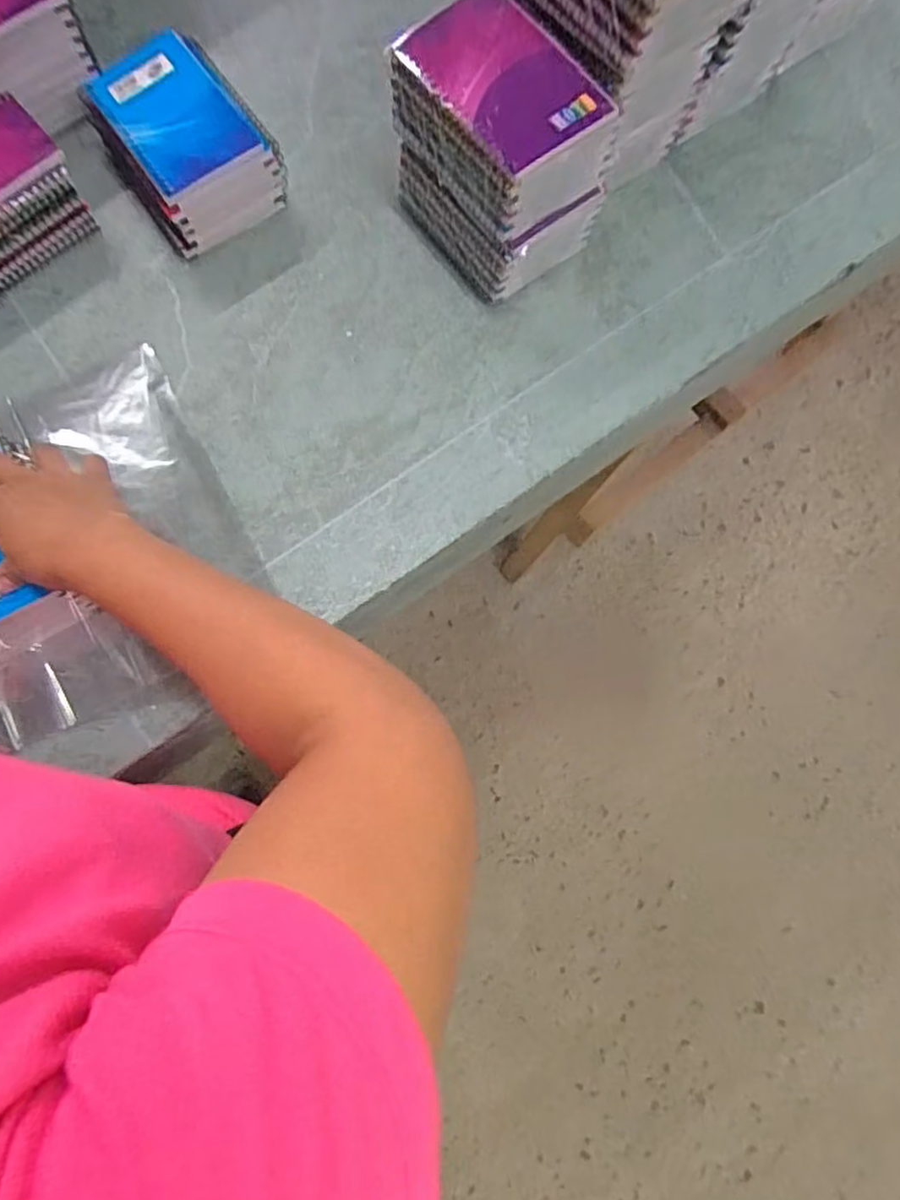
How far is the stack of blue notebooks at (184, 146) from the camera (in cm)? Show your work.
Opposite edges: (128, 53), (247, 231)
Physical size ≈ 16.8 cm
Size in pixels = √((247 - 128)² + (231 - 53)²) = 214 px
Focal length ≈ 670 px
Distance = focal length × physical size / size in pixels = 670 × 16.8 / 214 = 52.6 cm
